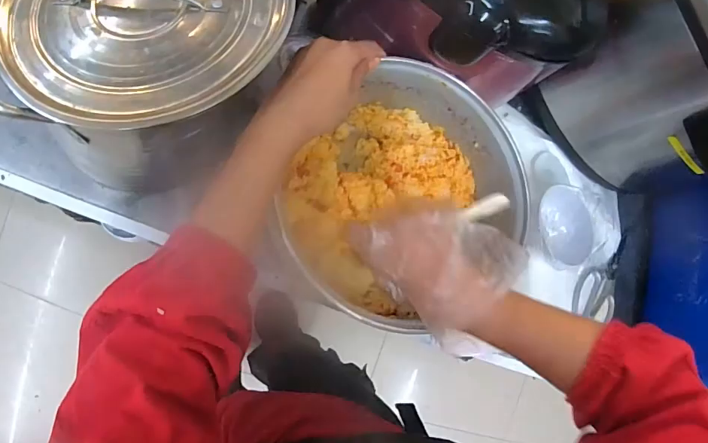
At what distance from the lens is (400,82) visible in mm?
430

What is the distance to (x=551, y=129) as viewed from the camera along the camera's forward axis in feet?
1.952

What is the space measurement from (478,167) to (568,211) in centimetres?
19.2

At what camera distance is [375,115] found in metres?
0.485

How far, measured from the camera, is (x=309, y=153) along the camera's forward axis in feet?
1.488

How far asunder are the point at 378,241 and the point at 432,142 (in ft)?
0.541

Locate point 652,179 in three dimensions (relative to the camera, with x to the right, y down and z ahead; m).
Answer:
(0.507, -0.083, 0.669)

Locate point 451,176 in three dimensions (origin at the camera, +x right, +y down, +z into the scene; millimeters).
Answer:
(102, -47, 476)

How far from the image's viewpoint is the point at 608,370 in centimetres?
27.6

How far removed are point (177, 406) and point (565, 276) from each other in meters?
0.513

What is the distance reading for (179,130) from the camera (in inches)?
15.81

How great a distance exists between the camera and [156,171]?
421mm

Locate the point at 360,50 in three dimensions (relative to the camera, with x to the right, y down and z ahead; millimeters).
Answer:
(8, -137, 356)

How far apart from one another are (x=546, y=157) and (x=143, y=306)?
0.540 meters

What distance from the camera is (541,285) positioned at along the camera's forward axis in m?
0.563

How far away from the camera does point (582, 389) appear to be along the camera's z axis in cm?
29.1
